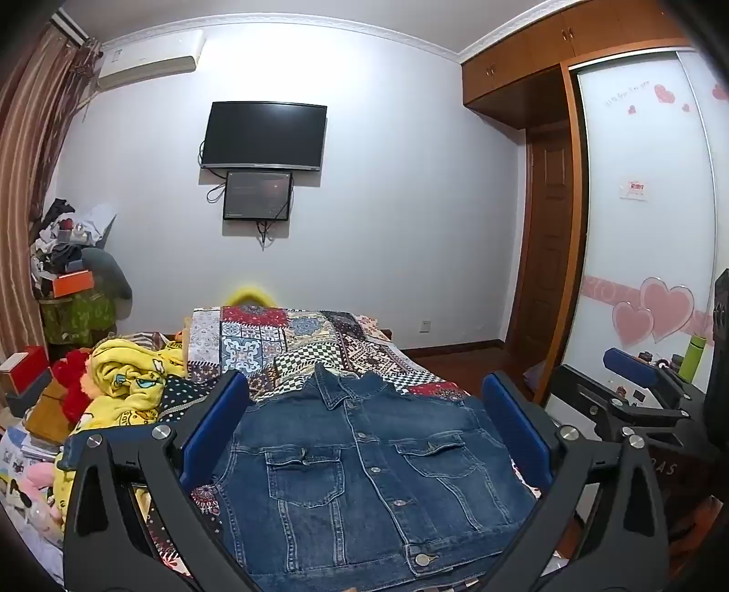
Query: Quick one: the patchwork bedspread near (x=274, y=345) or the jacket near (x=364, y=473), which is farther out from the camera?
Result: the patchwork bedspread
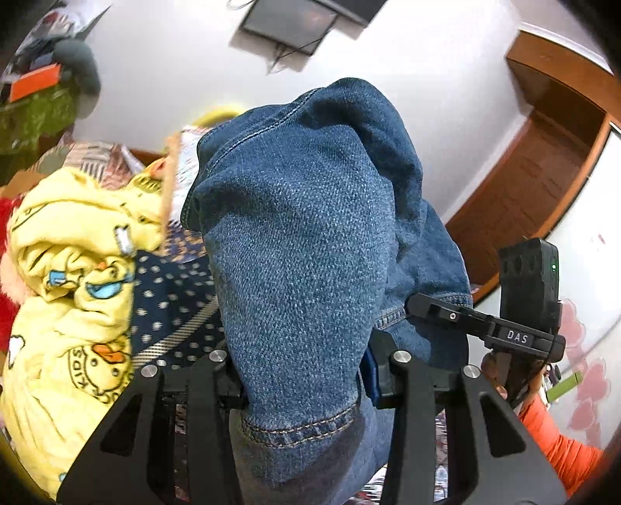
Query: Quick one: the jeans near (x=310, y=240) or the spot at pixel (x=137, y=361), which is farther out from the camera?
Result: the spot at pixel (x=137, y=361)
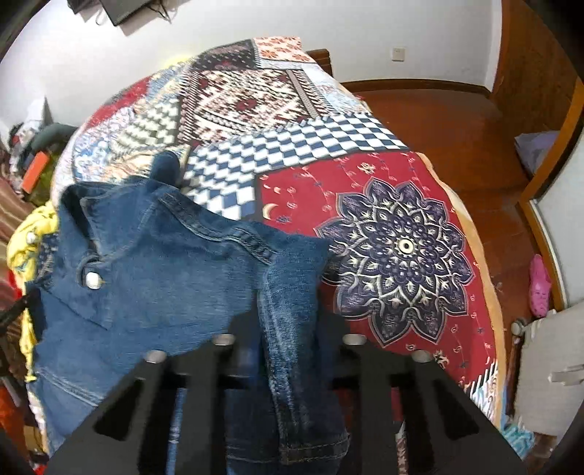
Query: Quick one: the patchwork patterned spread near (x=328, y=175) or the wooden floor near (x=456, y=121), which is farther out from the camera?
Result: the wooden floor
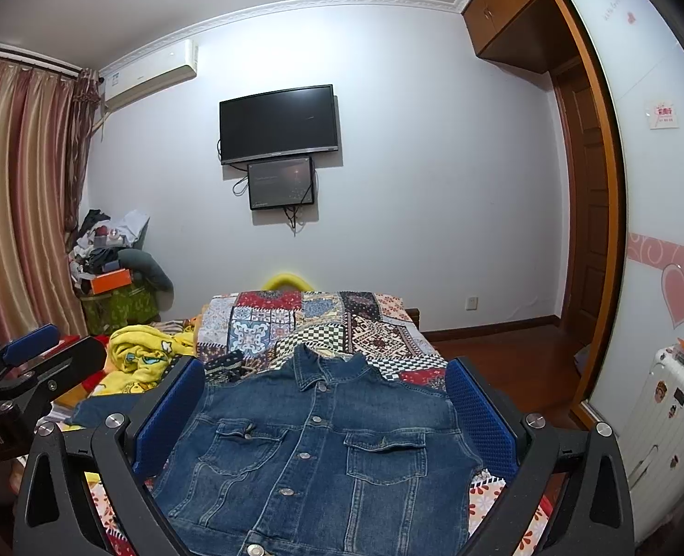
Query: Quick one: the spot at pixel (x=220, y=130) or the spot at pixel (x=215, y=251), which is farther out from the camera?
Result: the spot at pixel (x=215, y=251)
